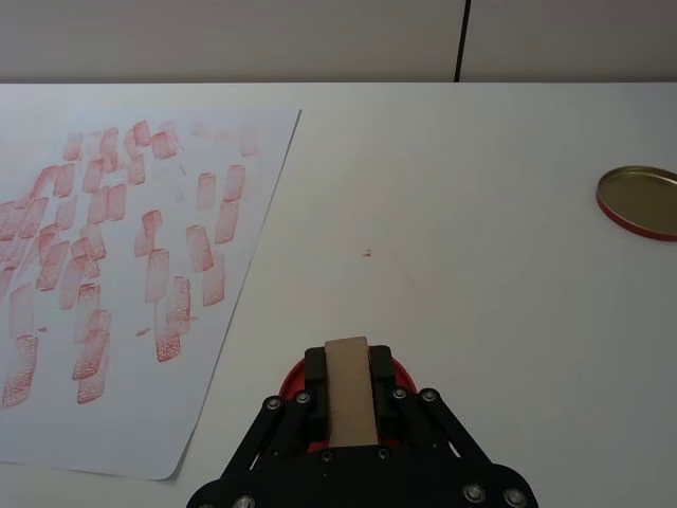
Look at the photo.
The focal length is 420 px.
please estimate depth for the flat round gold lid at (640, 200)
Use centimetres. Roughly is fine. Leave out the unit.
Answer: 25
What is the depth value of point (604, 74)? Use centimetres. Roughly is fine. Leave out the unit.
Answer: 34
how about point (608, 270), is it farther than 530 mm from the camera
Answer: No
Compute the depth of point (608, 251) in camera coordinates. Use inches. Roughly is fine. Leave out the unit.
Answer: 9
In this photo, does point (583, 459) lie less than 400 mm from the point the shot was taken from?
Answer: Yes
